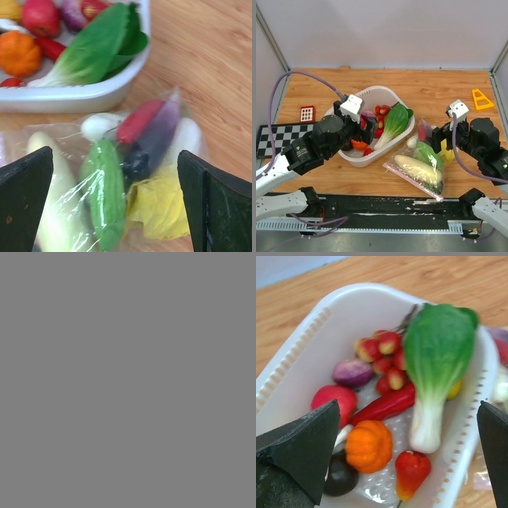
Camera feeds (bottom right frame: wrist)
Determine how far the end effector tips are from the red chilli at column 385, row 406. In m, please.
~0.265 m

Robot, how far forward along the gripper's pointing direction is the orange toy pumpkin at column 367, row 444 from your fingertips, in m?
~0.063 m

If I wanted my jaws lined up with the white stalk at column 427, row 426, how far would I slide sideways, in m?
Right by 0.026 m

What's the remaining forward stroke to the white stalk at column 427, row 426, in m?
~0.096 m

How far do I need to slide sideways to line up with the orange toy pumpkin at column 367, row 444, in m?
Left by 0.062 m

